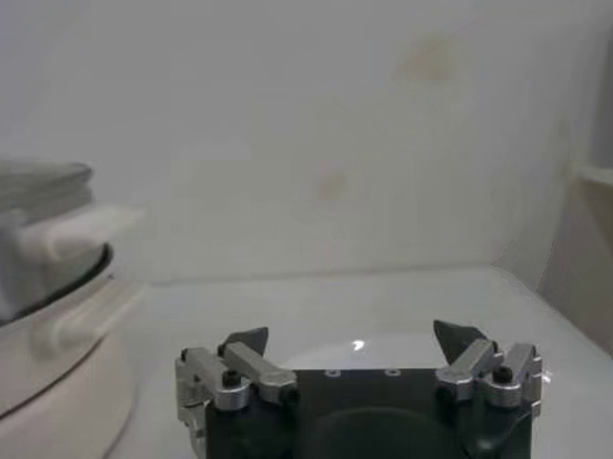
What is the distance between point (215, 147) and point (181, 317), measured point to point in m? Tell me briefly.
Best guess: 0.248m.
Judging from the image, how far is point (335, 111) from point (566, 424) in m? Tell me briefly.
Roughly 0.472m.
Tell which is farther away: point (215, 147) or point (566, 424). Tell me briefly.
Point (215, 147).
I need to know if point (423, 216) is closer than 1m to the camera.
yes
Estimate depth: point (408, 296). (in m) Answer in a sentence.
It's 0.572m away.
